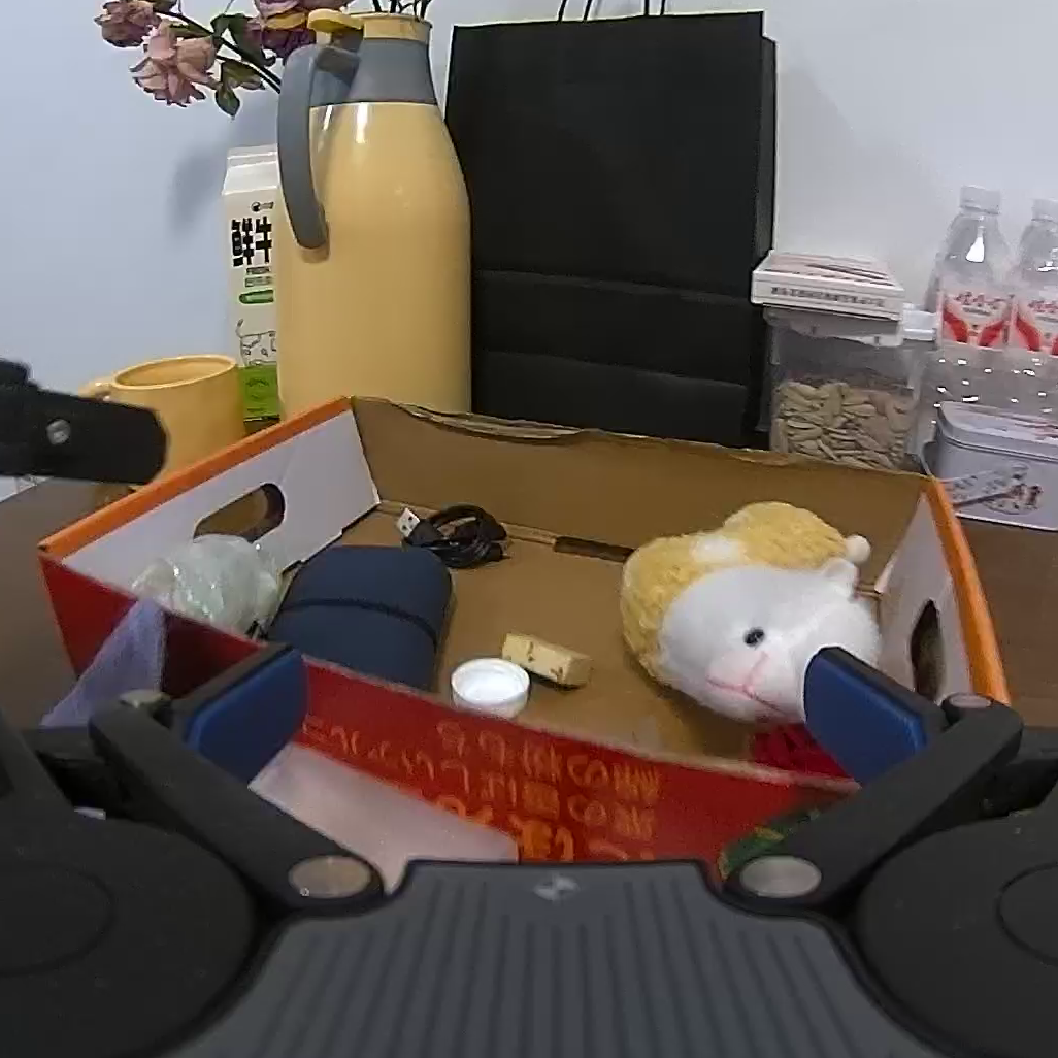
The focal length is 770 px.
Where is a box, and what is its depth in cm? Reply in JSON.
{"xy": [1006, 468], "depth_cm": 45.2}
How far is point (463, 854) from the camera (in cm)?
17.4
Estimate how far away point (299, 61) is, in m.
0.381
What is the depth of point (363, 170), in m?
0.436
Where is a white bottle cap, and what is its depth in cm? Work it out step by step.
Pixel: (485, 683)
Opposite edges: (450, 678), (528, 692)
Size in the image = √((528 - 450)² + (692 - 678)²) = 79 px
Real size ≈ 3.1 cm
Distance = focal length · real size / size in the image = 770 · 3.1 / 79 = 30.2 cm
